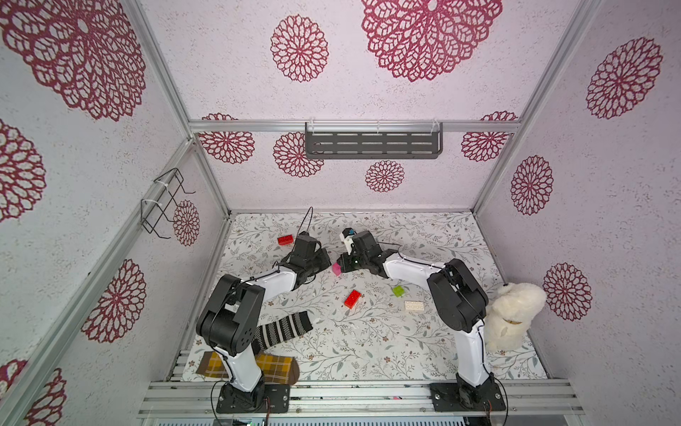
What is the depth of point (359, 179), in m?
1.162
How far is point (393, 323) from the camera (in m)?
0.899
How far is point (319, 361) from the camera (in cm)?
82.3
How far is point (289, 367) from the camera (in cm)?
80.7
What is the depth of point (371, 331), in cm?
88.4
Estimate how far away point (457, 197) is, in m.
1.241
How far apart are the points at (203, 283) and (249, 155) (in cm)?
54.2
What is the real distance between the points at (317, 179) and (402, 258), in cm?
60.9
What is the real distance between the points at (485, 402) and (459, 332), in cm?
28.4
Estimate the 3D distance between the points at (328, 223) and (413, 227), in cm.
38.0
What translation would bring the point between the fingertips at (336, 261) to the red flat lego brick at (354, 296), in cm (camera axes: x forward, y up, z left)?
-3.6, -12.2, -6.7
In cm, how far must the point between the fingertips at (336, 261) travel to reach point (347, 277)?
8.5
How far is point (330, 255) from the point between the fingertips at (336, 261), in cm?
10.2
